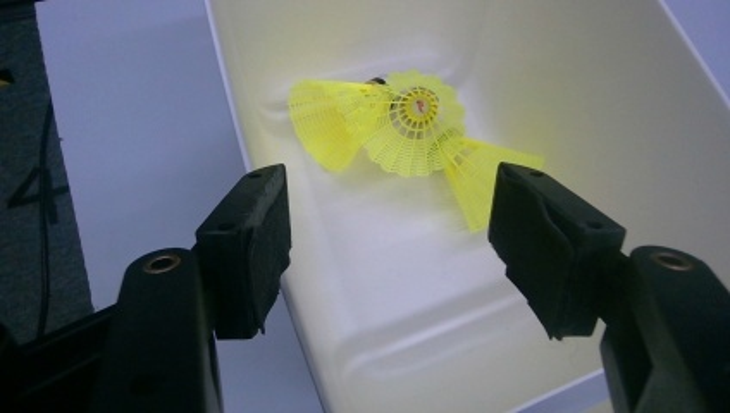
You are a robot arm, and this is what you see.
Teleop here, how wide is the yellow shuttlecock near 414,114 so I can set the jaws?
a. 2.6 centimetres
b. 4.1 centimetres
c. 6.4 centimetres
d. 10.0 centimetres
c

What distance is the white plastic bin from the camera at?
a. 56.6 centimetres
b. 20.7 centimetres
c. 34.2 centimetres
b

